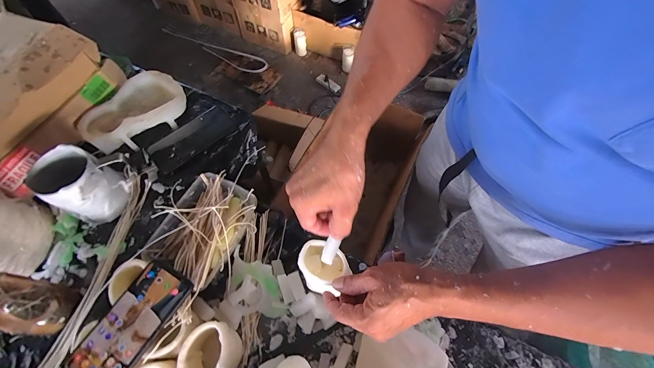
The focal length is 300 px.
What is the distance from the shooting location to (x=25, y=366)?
405 mm

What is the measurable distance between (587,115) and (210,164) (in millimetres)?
515

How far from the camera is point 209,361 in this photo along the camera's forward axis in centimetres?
43.9

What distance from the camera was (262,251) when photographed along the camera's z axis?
20.34 inches

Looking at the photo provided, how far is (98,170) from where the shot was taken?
446 millimetres

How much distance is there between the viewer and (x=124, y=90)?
0.573 meters

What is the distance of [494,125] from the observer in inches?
11.75

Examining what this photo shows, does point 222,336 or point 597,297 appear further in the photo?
point 222,336

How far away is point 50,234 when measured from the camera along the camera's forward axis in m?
0.484

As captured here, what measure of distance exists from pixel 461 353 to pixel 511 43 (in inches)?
16.66

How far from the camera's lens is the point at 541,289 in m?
0.282

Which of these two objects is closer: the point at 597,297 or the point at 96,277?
the point at 597,297

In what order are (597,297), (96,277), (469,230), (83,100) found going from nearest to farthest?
(597,297), (96,277), (83,100), (469,230)

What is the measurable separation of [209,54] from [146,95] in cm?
128.6

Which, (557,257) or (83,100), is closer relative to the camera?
(557,257)

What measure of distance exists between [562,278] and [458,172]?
0.204 metres

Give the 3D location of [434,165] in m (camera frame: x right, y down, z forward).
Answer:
(0.193, -0.033, 0.547)

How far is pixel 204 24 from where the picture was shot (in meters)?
1.727

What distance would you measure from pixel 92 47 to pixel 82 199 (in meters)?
0.243

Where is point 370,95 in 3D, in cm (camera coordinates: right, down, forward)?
(5.1, -10.3, 35.6)

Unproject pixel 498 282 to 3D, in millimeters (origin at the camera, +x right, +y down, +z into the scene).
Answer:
(172, 99, 306)

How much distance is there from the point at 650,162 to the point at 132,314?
0.534 metres

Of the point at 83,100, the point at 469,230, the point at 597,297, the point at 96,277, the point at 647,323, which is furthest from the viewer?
the point at 469,230
